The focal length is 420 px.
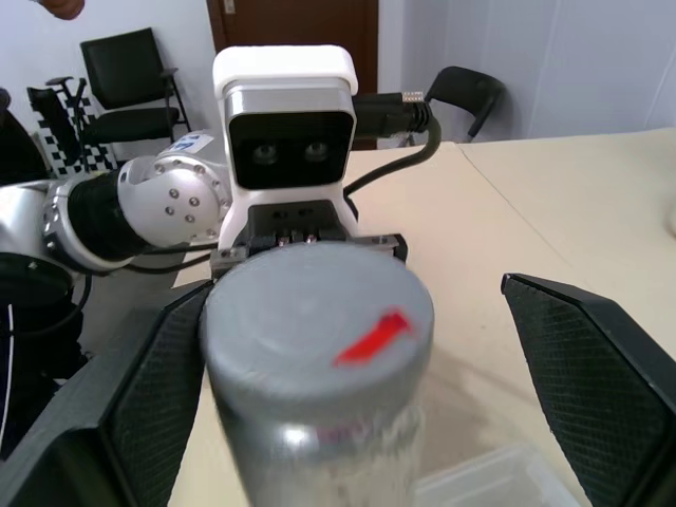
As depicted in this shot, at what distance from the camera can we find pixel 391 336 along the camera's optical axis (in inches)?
3.07

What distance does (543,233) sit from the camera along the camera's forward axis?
482mm

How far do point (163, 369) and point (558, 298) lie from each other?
7.4 cm

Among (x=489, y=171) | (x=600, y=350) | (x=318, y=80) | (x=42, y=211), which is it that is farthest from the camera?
(x=489, y=171)

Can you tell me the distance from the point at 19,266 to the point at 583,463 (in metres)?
0.302

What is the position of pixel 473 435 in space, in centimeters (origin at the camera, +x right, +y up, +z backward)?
(9.7, -12.5, -27.5)

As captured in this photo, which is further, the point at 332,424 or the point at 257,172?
the point at 257,172

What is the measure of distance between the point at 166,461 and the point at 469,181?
59.8 cm

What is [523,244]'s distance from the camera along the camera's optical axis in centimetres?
46.6

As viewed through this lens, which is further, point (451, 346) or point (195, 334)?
point (451, 346)

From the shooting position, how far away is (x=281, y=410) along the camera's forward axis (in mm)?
70

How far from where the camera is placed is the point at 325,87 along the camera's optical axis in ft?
0.456

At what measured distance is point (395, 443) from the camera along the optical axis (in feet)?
0.264

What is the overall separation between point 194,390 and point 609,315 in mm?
77

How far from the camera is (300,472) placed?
77 millimetres

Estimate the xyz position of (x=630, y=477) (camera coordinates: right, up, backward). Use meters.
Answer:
(0.046, -0.035, -0.062)

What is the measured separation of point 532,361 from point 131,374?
0.259 feet

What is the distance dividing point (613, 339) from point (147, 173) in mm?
244

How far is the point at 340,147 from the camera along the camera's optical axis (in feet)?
0.504

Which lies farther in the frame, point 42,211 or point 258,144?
point 42,211

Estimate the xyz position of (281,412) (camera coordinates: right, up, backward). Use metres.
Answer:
(-0.008, -0.028, -0.070)

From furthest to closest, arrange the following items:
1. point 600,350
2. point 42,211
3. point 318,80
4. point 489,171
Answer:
point 489,171 → point 42,211 → point 318,80 → point 600,350

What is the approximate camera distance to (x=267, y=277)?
9.1cm
